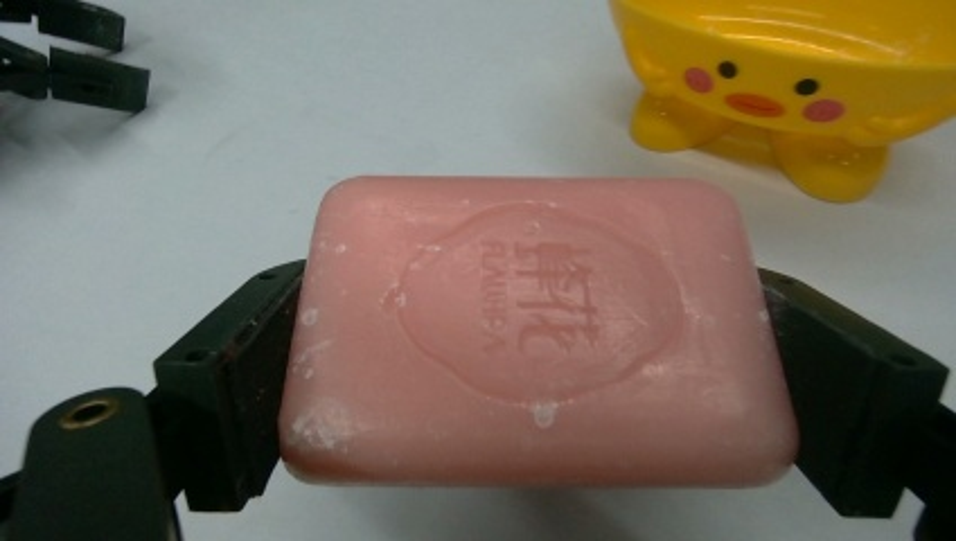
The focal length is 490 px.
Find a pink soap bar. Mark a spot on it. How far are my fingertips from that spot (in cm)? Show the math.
Where the fingertips would meet: pixel (516, 298), depth ≈ 11.2 cm
Pink soap bar: pixel (533, 343), depth ≈ 7.0 cm
Ahead = object depth - fingertip depth = 7.0 - 11.2 = -4.2 cm
Right of the fingertips ≈ -0.1 cm
Down from the fingertips ≈ 0.4 cm
Straight-line distance = √(ahead² + right² + down²) = √((-4.2)² + (-0.1)² + 0.4²) = 4.2 cm
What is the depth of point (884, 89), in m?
0.127
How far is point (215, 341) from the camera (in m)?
0.067
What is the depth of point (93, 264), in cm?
20.6
